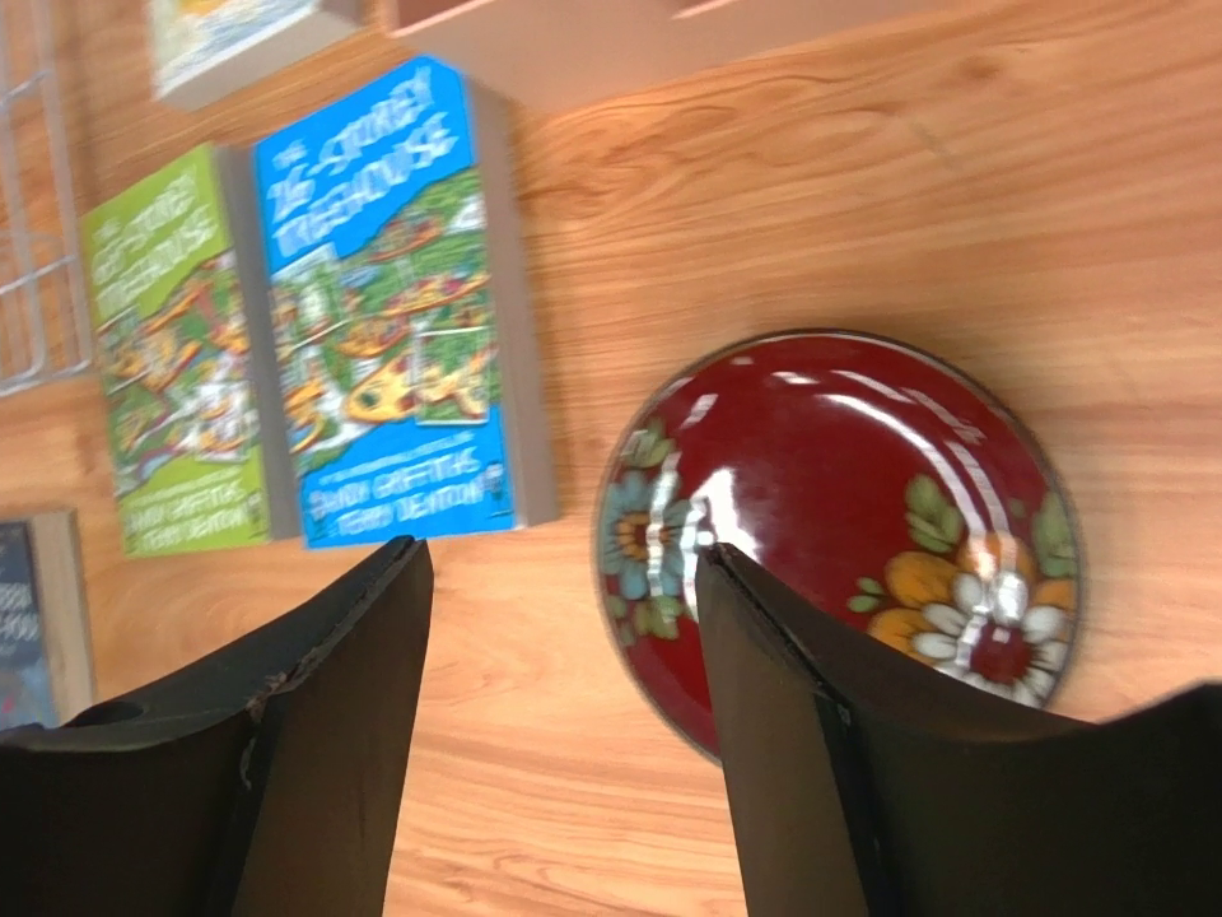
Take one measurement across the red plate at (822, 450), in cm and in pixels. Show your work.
Real span ~ 15.6 cm
Opposite edges: (597, 568), (1064, 495)
Apparent span = sqrt((1064 - 597)**2 + (568 - 495)**2) = 473 px
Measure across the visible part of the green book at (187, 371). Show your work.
Real span ~ 19.5 cm
Opposite edges: (158, 171), (213, 548)
Apparent span = sqrt((213 - 158)**2 + (548 - 171)**2) = 381 px
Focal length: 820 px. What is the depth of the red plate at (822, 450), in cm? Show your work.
Depth = focal length * real span / apparent span = 820 * 15.6 / 473 = 27.0 cm
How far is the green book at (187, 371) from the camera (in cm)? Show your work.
Depth = focal length * real span / apparent span = 820 * 19.5 / 381 = 42.0 cm
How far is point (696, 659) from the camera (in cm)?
30.0
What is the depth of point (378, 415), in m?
0.359
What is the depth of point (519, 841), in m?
0.363
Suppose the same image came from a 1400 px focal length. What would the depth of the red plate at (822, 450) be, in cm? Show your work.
Depth = focal length * real span / apparent span = 1400 * 15.6 / 473 = 46.2 cm
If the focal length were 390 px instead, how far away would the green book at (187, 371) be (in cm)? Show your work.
Depth = focal length * real span / apparent span = 390 * 19.5 / 381 = 20.0 cm
